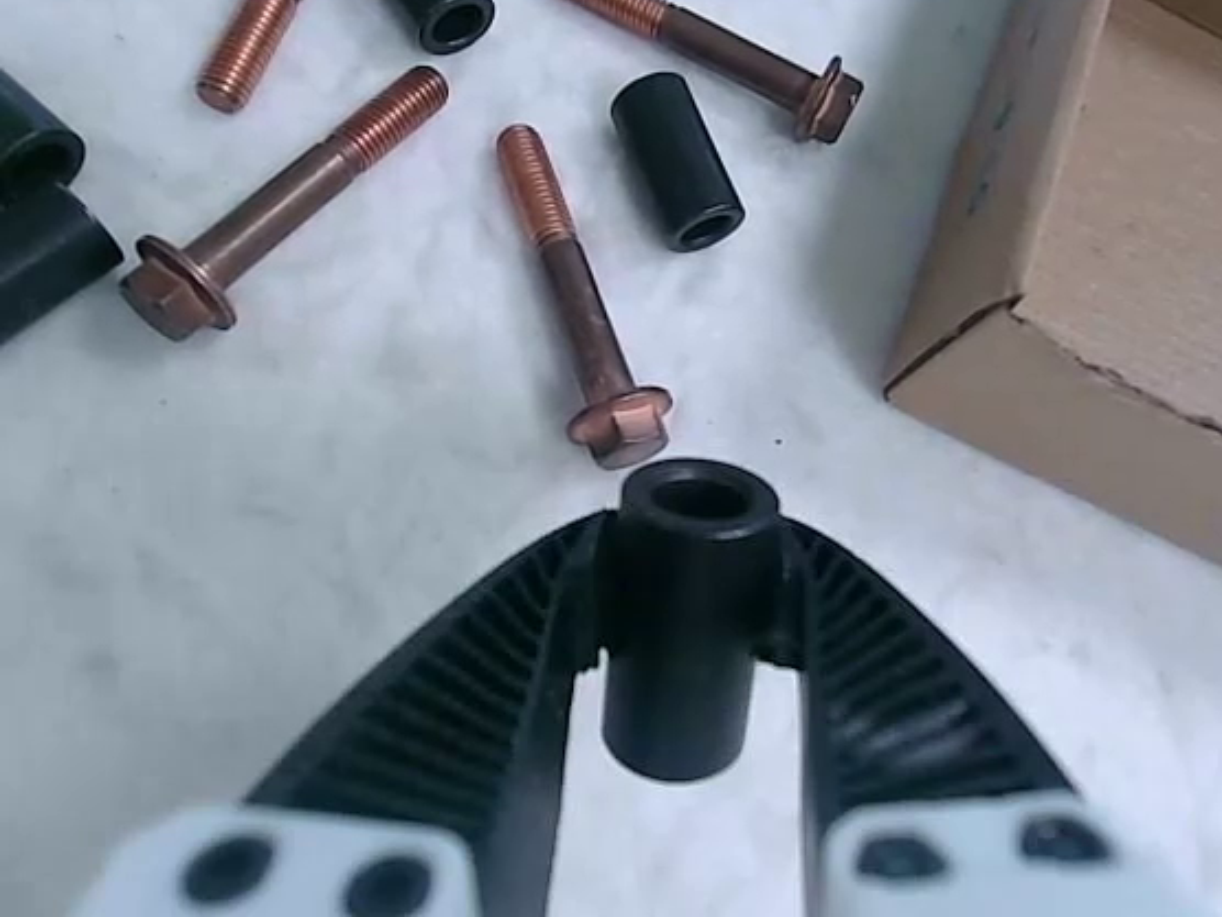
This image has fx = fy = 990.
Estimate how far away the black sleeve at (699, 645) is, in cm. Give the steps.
Physical span: about 4.2 cm
Edge pixels: (692, 459), (705, 780)
Apparent span = sqrt((705 - 692)^2 + (780 - 459)^2) = 321 px
Distance = focal length * physical span / apparent span = 990 * 4.2 / 321 = 13.0 cm
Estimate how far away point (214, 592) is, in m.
0.167
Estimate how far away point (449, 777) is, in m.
0.086
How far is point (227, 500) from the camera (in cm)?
17.2
